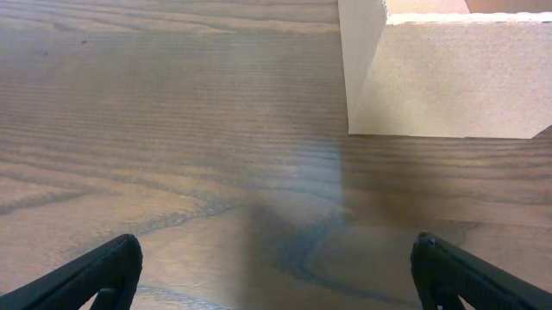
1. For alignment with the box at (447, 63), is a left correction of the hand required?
nope
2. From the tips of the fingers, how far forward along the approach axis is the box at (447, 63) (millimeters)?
86 mm
